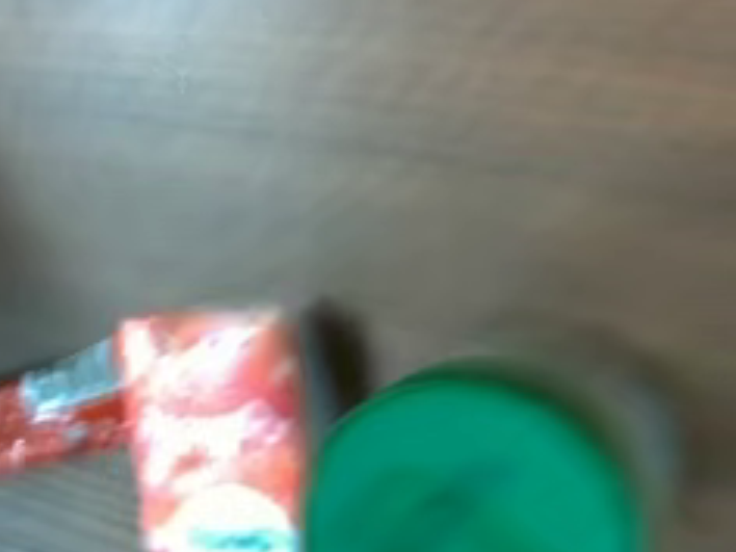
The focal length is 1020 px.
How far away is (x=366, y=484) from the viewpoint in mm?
192

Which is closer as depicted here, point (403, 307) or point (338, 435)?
point (338, 435)

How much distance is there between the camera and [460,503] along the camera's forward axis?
18.6 cm

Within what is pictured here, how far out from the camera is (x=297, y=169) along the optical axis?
0.283 m

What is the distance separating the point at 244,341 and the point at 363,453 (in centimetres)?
7.9

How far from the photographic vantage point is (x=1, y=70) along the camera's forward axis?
316mm

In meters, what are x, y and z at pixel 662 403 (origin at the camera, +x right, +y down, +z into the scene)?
(0.072, 0.032, 0.254)

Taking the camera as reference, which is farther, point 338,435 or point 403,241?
point 403,241

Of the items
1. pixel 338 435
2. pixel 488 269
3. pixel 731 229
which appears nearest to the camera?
pixel 338 435

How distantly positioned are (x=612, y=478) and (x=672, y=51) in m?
0.116

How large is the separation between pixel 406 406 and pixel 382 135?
106 mm

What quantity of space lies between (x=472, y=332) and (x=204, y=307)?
0.266ft

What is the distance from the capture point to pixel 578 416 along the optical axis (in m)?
0.186

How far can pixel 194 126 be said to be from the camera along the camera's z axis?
0.294m

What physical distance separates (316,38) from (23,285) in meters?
0.125

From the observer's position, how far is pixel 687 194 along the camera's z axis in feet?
0.815

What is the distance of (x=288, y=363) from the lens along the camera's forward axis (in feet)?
0.853

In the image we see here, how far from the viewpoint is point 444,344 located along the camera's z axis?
27.2 centimetres

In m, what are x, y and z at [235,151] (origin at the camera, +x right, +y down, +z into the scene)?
(-0.038, -0.035, 0.289)

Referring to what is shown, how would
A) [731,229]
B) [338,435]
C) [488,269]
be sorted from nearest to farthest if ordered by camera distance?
1. [338,435]
2. [731,229]
3. [488,269]

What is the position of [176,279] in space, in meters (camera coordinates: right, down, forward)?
(-0.058, 0.001, 0.300)

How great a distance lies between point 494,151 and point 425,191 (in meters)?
0.021
